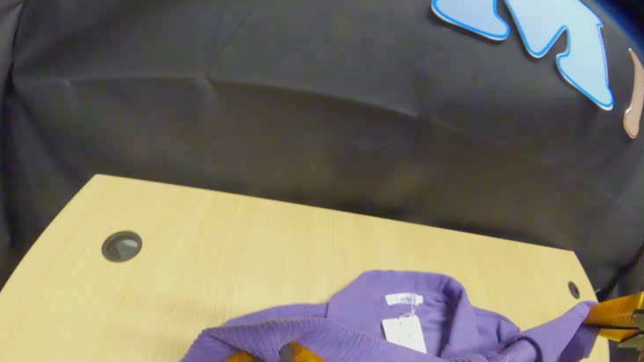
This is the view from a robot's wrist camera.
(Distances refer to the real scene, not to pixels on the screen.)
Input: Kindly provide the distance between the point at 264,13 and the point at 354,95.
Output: Around 17.8 centimeters.
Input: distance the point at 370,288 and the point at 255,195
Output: The distance is about 26.6 centimeters.
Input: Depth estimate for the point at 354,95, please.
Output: I'd say 37.6 centimeters.
